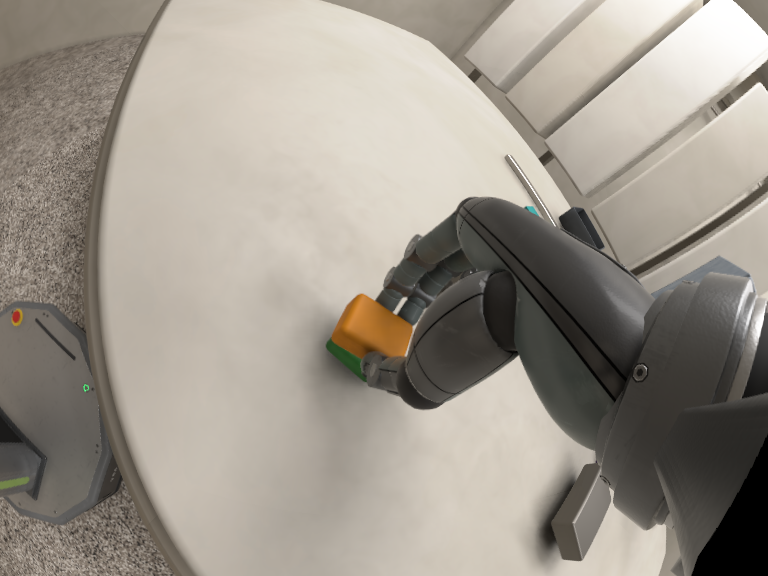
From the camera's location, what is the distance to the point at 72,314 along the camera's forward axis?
1.915ft

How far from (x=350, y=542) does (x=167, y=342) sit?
0.208m

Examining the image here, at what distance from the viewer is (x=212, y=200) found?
0.234 meters

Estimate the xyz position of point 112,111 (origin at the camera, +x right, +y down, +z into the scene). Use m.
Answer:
(-0.389, -0.253, 0.232)

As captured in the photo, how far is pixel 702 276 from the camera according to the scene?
0.413 meters

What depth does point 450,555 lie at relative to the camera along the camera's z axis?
19.5 centimetres

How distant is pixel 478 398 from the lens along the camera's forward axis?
294mm

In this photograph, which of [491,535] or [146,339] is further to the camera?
[491,535]

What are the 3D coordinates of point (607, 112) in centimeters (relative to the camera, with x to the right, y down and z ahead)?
(100.0, -78.5, 87.0)

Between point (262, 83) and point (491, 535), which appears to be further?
point (262, 83)

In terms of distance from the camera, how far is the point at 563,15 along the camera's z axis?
31.68 inches

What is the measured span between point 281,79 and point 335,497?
0.542m

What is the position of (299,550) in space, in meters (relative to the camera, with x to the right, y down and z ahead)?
(-0.063, 0.195, 0.149)

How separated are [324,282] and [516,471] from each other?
1.013 ft

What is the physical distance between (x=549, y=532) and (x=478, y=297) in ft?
1.405

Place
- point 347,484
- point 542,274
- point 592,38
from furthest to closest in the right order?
point 592,38, point 347,484, point 542,274

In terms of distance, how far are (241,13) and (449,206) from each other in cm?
70.9

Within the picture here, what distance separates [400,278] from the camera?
0.197 metres

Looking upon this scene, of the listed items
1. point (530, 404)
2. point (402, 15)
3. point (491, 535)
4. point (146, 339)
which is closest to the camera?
point (146, 339)

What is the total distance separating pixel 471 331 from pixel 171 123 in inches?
14.62

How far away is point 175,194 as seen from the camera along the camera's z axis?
21.5 cm

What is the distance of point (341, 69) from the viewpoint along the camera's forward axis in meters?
0.473

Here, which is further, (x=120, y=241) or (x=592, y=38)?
(x=592, y=38)
